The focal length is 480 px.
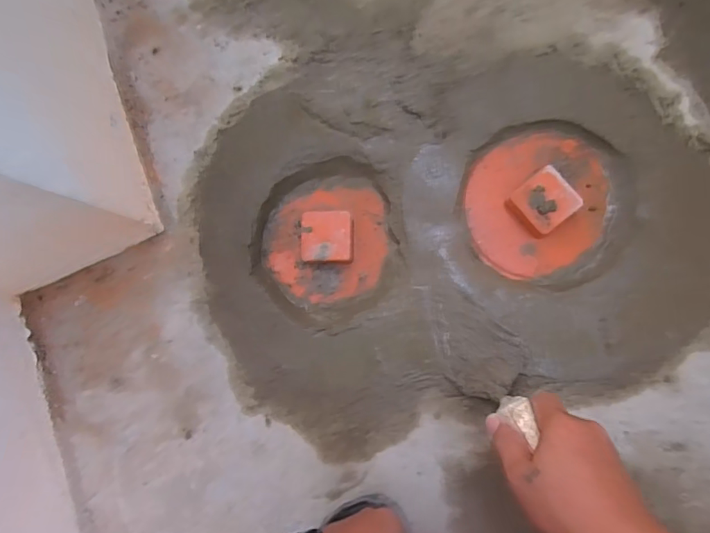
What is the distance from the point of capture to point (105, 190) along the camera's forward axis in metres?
0.467

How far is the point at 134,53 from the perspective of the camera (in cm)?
59.3

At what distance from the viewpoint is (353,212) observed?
0.562 m

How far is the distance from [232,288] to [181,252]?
0.253 feet

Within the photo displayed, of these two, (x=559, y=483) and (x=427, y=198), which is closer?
(x=559, y=483)

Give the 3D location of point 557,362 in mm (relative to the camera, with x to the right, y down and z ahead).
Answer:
(212, 101, 502)

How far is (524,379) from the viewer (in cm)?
50.0

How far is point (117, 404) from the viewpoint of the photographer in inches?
21.92

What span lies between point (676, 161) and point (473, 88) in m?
0.227

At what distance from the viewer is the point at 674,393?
0.489m

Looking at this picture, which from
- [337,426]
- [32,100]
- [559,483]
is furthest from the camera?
[337,426]

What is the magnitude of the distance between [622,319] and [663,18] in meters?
0.334

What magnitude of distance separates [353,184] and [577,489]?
0.375 m

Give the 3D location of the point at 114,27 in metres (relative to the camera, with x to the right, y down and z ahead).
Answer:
(-0.305, -0.302, 0.599)

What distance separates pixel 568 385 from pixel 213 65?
1.795 ft

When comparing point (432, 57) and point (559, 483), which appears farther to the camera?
point (432, 57)

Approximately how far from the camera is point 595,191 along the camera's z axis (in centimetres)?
52.9

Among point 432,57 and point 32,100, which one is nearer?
point 32,100

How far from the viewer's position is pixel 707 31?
0.520 meters

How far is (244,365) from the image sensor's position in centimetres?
53.4

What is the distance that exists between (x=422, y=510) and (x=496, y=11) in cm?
55.8

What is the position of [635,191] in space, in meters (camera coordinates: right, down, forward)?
(0.300, -0.080, 0.514)

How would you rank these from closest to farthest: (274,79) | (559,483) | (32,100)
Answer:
(559,483)
(32,100)
(274,79)
